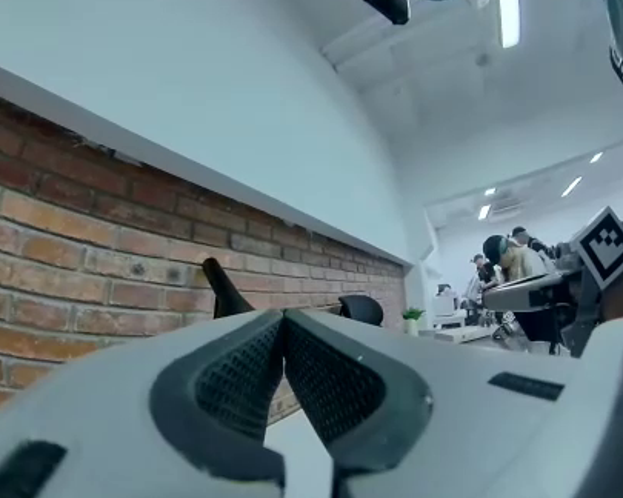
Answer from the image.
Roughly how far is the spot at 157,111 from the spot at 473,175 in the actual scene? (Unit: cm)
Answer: Around 300.1 centimetres, point to point.
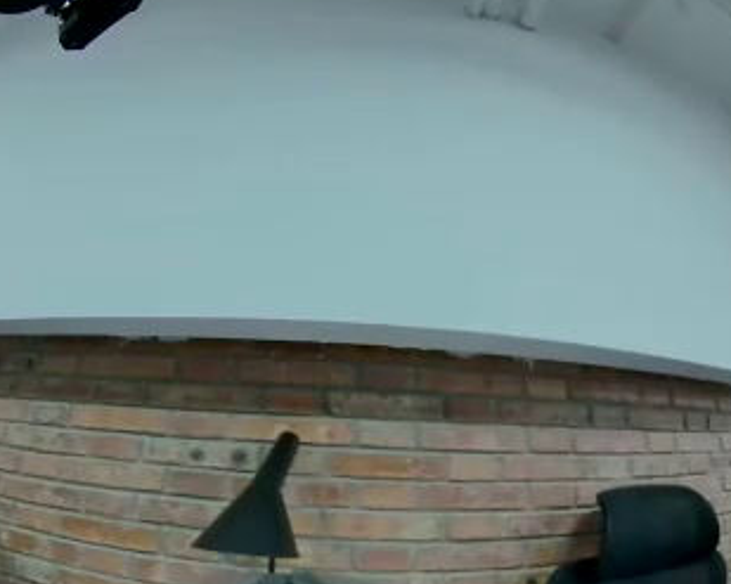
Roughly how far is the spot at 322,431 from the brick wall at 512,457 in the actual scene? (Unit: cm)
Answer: Around 40.5 centimetres, point to point.
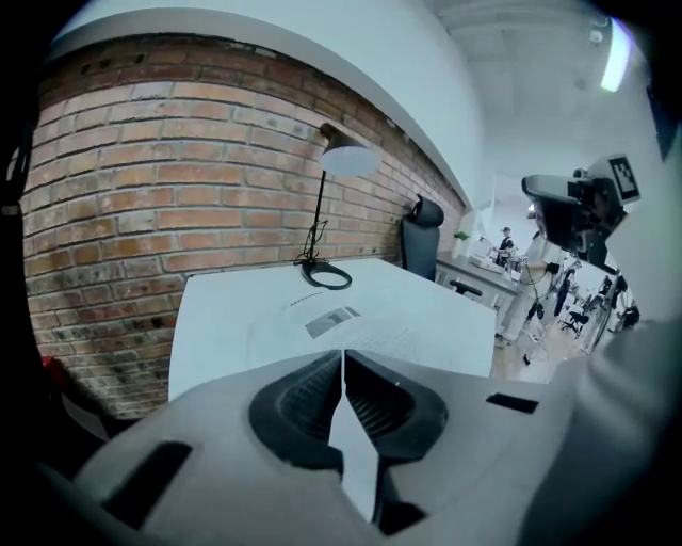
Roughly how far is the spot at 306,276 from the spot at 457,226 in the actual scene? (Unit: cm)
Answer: Around 241.4 centimetres, point to point.
